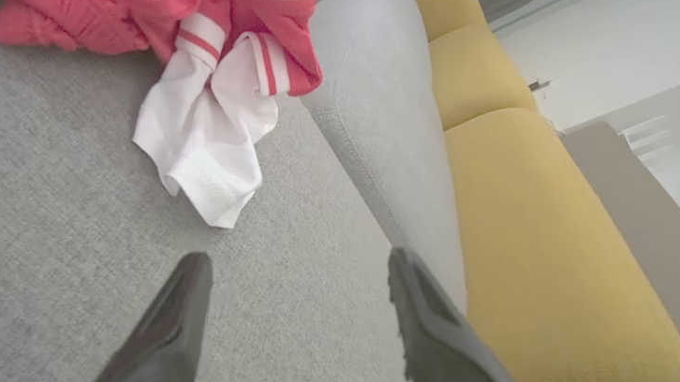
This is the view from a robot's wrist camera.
i need the depth for the spot at pixel [399, 3] Answer: Somewhere near 6 ft.
What is the Euclidean distance between the spot at pixel [510, 85] and the spot at pixel [27, 119]? Answer: I get 6 ft.
How far from the camera would you say the spot at pixel [598, 300] is? Answer: Its depth is about 3 ft.
Compute the depth of the spot at pixel [622, 30] in camera coordinates. Answer: It's 8 ft away.
how far between the spot at pixel [598, 300] and the spot at pixel [622, 30] Answer: ~7 ft
In this image, which is closer: the spot at pixel [510, 85] or the spot at pixel [553, 94]? Answer: I'd say the spot at pixel [510, 85].
